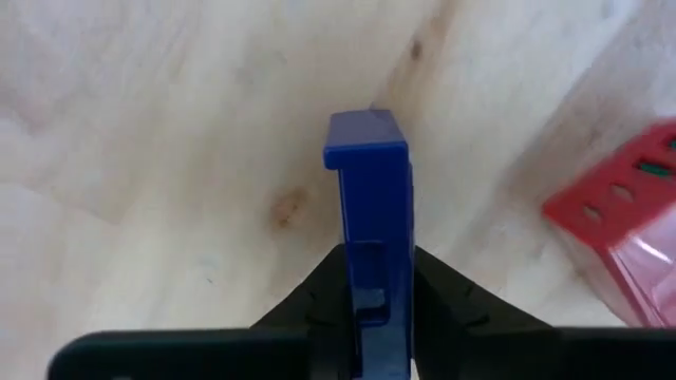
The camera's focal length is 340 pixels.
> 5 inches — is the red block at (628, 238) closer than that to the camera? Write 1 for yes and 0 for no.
1
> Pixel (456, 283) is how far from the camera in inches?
Judging by eye, pixel (456, 283) is 2.9 inches from the camera.
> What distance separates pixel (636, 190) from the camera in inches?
In this image, the depth of pixel (636, 190) is roughly 3.7 inches.
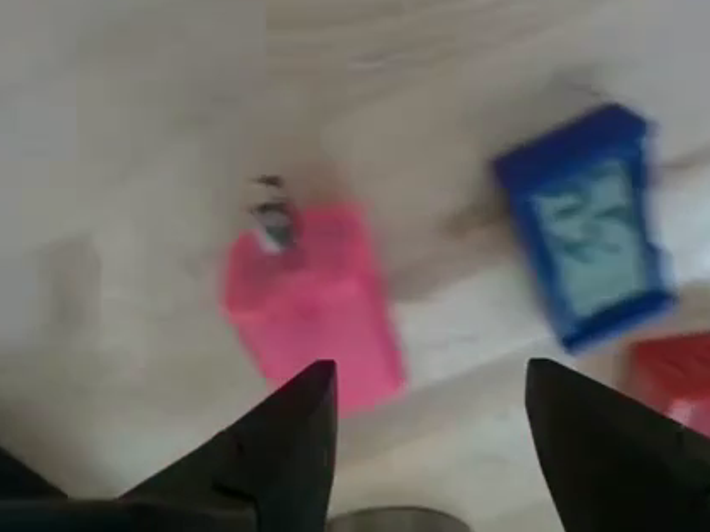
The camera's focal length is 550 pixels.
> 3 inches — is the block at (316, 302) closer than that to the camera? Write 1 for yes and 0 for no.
0
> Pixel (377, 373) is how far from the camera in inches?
Judging by eye, pixel (377, 373) is 5.4 inches from the camera.
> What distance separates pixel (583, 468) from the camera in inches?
In this image, the depth of pixel (583, 468) is roughly 3.1 inches.
